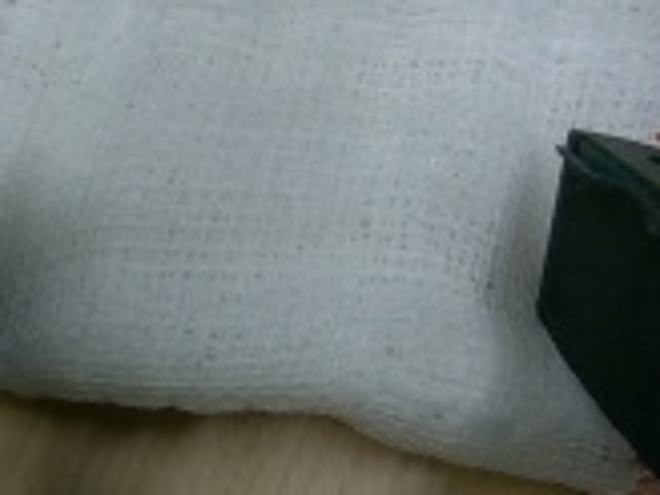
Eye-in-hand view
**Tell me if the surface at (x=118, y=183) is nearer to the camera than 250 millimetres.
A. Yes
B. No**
A. Yes

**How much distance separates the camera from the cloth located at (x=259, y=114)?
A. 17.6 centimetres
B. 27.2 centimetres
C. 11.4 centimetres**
C. 11.4 centimetres

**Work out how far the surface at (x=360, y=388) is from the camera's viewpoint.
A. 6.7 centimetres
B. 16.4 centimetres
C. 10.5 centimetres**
C. 10.5 centimetres

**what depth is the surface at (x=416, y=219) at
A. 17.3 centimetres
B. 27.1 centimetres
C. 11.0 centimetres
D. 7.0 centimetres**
C. 11.0 centimetres

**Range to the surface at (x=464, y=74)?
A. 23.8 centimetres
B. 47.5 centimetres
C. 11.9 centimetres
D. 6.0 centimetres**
C. 11.9 centimetres

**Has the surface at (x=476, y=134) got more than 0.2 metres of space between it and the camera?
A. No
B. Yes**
A. No

